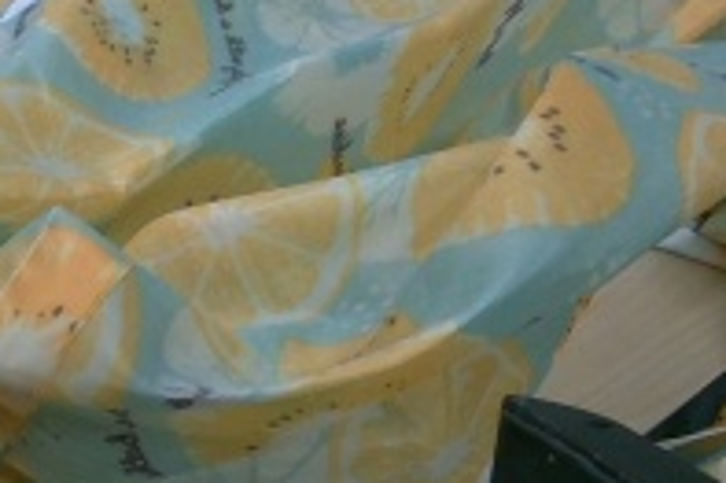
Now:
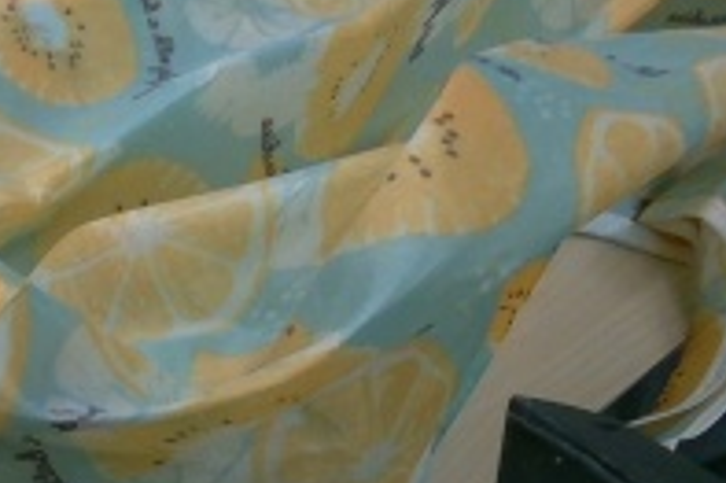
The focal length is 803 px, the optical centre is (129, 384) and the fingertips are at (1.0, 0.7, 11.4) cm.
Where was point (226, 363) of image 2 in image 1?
[317, 352]
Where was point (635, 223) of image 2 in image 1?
[697, 234]
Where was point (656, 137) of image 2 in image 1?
out of view
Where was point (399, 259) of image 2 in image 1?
[513, 250]
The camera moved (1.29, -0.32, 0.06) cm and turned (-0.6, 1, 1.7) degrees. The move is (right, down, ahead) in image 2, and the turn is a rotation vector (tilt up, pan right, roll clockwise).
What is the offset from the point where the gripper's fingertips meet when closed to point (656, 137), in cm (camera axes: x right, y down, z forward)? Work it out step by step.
Match in image 1: out of view, so can't triangulate
Depth ≈ 14.0 cm
Right of the camera = (x − centre x) × depth ÷ focal length = (656 − 129) × 14.0 ÷ 803 = 9.2 cm
Down from the camera = (y − centre y) × depth ÷ focal length = (137 − 384) × 14.0 ÷ 803 = -4.3 cm
From the fingertips = (right, down, depth) − fingertips = (9.2, -4.3, 14.0) − (1.0, 0.7, 11.4) = (8.2, -5.0, 2.6) cm
Between the fingers? no
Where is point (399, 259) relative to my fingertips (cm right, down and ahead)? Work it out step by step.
Match in image 1: (513, 250)
Lens distortion: small
Without the rotation = (513, 250) rotated by (0.6, -1, -1.7) degrees = (492, 231)
Disparity in x = 492 − 399 = 93 px
Pixels from centre = 492 − 129 = 363 px
Depth = (focal length × move right − pixels from centre × move ahead) ÷ disparity = (803 × 1.29 − 363 × 0.06) ÷ 93 = (1035.87 − 21.78) ÷ 93 = 1014.09 ÷ 93 = 10.9 cm
Right of the camera = (x − centre x) × depth ÷ focal length = (399 − 129) × 10.9 ÷ 803 = 3.7 cm
Down from the camera = (y − centre y) × depth ÷ focal length = (259 − 384) × 10.9 ÷ 803 = -1.7 cm
From the fingertips = (right, down, depth) − fingertips = (3.7, -1.7, 10.9) − (1.0, 0.7, 11.4) = (2.7, -2.4, -0.5) cm
Between the fingers? no
